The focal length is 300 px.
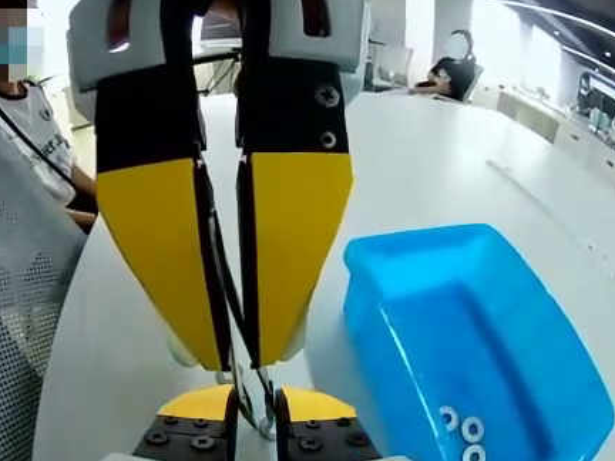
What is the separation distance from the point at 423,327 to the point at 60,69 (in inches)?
179.06

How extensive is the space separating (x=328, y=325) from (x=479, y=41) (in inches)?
173.13

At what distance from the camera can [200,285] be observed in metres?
0.055

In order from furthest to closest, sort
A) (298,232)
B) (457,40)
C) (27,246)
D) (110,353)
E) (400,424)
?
(457,40), (27,246), (110,353), (400,424), (298,232)

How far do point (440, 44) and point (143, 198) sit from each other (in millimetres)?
4357

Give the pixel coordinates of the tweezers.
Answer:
(228, 290)

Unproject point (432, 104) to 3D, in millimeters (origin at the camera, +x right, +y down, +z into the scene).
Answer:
(368, -362, 764)

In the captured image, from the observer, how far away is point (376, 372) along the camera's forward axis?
0.139 m

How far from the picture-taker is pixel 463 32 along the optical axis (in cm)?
168.7

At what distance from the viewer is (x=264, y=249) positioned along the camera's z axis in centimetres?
5.8

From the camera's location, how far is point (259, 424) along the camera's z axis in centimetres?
12.5

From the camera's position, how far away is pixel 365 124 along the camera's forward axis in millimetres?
515

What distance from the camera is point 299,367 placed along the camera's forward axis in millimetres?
155

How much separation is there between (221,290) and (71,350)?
0.541 feet

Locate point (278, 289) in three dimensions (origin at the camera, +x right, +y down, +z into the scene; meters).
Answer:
(-0.006, 0.012, 0.060)

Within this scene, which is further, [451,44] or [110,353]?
[451,44]

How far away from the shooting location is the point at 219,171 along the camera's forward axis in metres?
0.338
